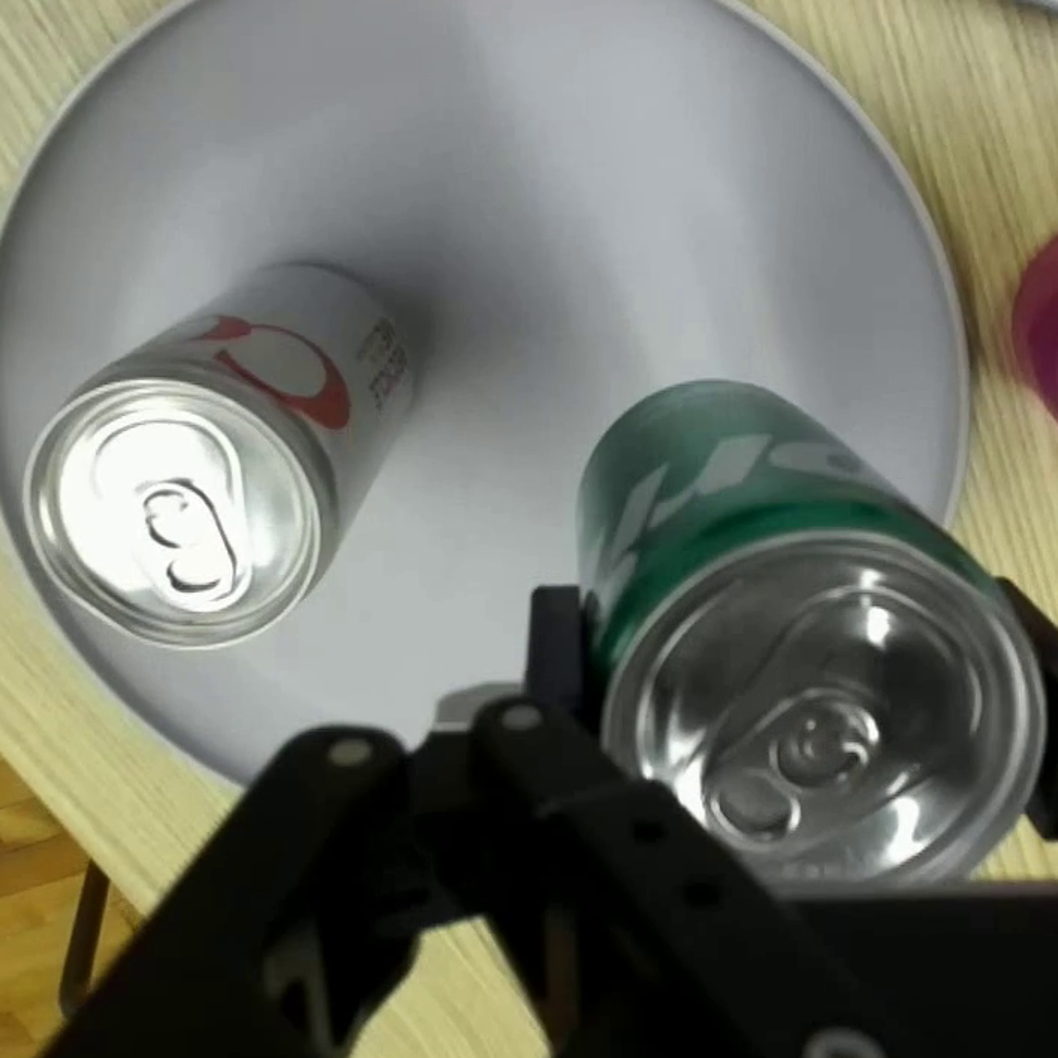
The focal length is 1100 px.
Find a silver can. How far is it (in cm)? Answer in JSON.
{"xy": [207, 458], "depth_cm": 19.7}
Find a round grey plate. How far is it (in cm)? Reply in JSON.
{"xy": [593, 174], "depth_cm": 27.6}
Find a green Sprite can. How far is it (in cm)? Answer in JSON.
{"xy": [811, 656], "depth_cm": 13.7}
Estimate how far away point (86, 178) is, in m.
0.274
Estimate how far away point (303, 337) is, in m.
0.231
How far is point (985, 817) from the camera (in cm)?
13.8
